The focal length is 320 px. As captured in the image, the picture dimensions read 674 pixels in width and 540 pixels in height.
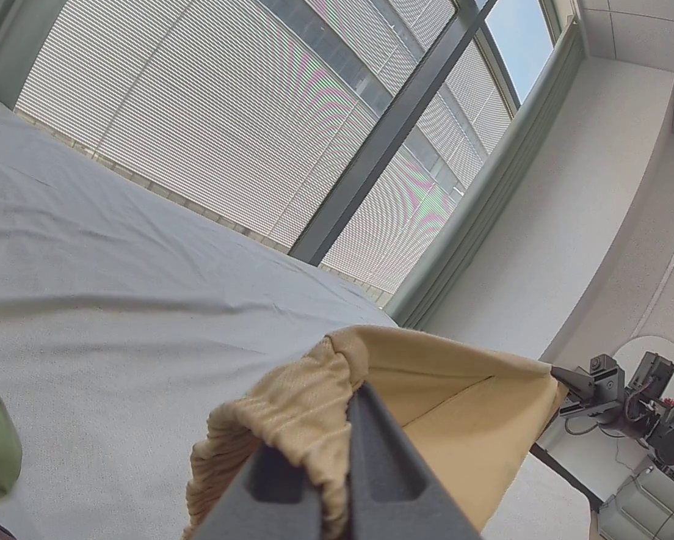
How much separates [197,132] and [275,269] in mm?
599

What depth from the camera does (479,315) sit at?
6.711ft

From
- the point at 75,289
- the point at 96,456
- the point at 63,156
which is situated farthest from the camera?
the point at 63,156

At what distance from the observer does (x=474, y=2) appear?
1286 mm

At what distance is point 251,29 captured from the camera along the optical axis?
0.937 m

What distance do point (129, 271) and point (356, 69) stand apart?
1278mm

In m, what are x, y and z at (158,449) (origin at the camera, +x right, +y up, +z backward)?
(-0.193, -0.206, -0.305)

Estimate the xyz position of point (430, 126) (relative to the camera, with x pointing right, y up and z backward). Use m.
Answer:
(0.517, 0.767, -1.572)

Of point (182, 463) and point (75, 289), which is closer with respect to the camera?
point (182, 463)

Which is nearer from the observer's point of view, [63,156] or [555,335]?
[63,156]

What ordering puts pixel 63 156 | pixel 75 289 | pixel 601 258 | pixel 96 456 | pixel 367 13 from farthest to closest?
pixel 601 258, pixel 367 13, pixel 63 156, pixel 75 289, pixel 96 456

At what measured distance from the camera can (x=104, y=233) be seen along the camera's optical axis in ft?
1.825

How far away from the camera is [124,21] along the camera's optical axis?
27.46 inches

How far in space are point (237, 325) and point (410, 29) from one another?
157.4 cm

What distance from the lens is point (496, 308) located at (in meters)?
1.992

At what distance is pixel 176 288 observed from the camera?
1.943 feet

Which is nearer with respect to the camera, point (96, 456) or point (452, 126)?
point (96, 456)

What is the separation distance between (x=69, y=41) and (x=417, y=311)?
2.228 m

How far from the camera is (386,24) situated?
1.208 m

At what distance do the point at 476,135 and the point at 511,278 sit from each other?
0.975m

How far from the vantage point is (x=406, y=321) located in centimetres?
205.7

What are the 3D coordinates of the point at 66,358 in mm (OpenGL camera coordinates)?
(-312, -117, -299)

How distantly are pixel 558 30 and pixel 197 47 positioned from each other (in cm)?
275.9
